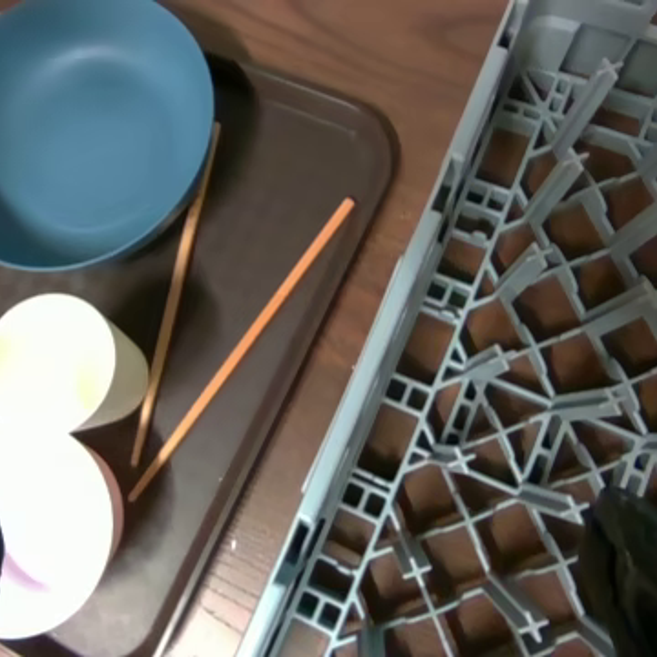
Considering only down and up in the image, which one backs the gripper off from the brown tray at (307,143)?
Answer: Down
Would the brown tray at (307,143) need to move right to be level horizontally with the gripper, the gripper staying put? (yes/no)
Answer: No
